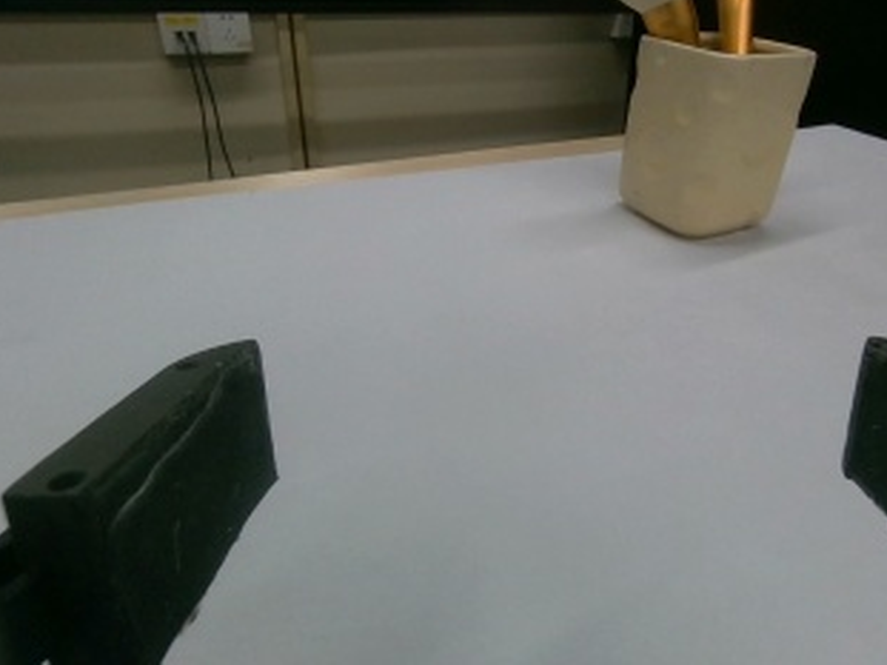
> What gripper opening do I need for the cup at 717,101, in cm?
Somewhere near 9.7cm.
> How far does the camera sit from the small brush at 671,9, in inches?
Maybe 13.9in.
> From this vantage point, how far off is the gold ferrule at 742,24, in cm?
Its depth is about 34.4cm.
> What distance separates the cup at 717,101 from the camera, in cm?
It's roughly 33.7cm from the lens.
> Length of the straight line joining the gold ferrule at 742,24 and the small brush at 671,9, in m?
Approximately 0.040m.
